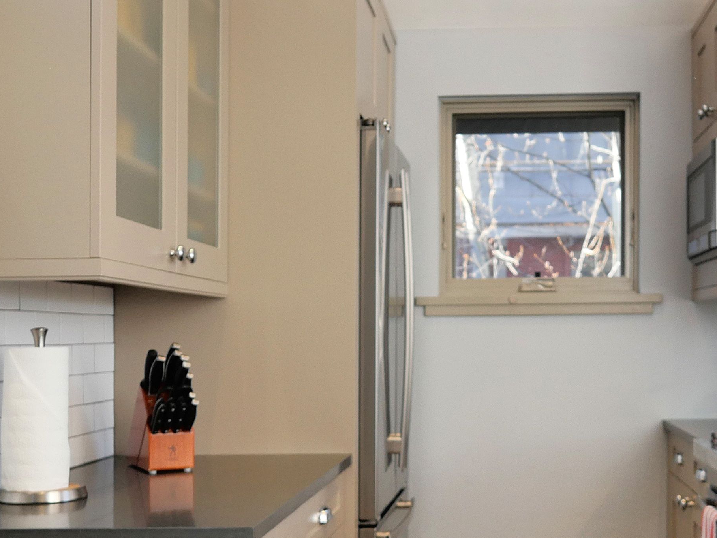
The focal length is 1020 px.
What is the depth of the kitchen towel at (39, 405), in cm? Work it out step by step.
Endpoints: (35, 328), (34, 493)
Real span ≈ 33.5 cm
Span in pixels = √((35 − 34)² + (493 − 328)²) = 165 px
Distance from the camera = focal length × real span / span in pixels = 1020 × 33.5 / 165 = 207.1 cm
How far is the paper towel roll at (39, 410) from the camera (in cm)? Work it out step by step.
Endpoints: (38, 346), (35, 491)
Real span ≈ 29.6 cm
Span in pixels = √((38 − 35)² + (491 − 346)²) = 145 px
Distance from the camera = focal length × real span / span in pixels = 1020 × 29.6 / 145 = 208.2 cm
